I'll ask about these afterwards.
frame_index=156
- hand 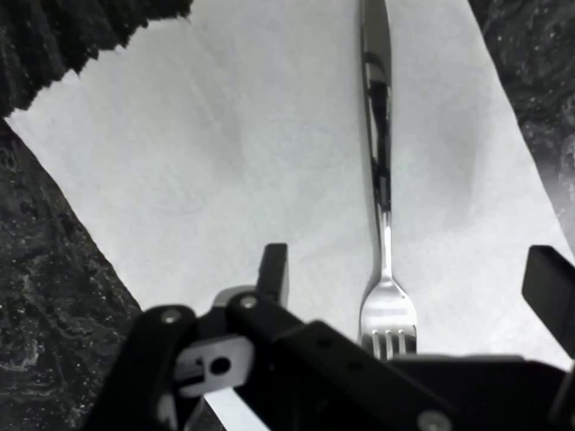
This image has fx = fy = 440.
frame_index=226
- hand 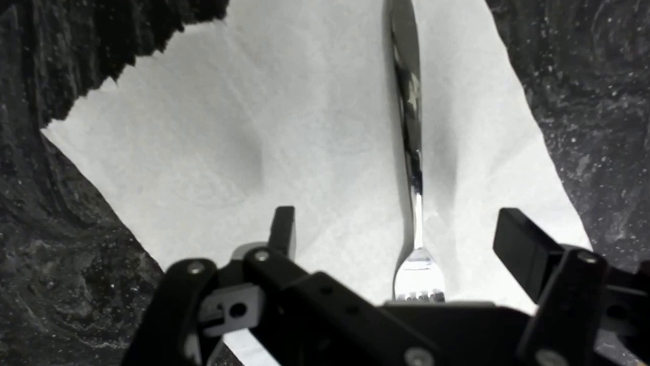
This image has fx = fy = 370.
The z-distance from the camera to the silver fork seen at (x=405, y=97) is 17.0 centimeters.
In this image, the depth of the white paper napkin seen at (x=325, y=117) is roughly 17.2 centimeters.
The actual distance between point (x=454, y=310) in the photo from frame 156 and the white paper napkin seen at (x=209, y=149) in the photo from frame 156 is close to 13.6 centimeters.
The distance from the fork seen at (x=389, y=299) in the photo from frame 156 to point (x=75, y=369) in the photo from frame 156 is 17.2 centimeters.
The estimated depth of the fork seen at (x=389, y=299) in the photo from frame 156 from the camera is 20.5 centimeters.
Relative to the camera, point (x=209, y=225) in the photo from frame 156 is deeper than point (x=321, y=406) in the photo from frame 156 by 12.2 centimeters.
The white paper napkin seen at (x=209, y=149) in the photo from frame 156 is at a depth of 19.7 centimeters.
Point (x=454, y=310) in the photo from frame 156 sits 20.3 centimeters from the camera.
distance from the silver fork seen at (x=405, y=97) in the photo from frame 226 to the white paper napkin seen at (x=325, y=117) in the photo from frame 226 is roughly 3.8 centimeters
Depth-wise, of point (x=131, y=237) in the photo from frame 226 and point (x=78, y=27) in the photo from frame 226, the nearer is point (x=78, y=27) in the photo from frame 226.
